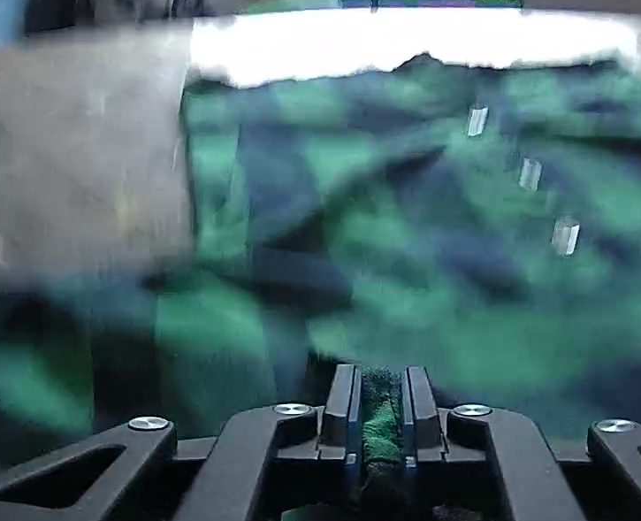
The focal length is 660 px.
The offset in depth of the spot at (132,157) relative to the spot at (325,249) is 8.7 cm.
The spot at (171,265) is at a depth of 27.2 cm.
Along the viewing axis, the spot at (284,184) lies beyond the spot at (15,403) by 13.8 cm.
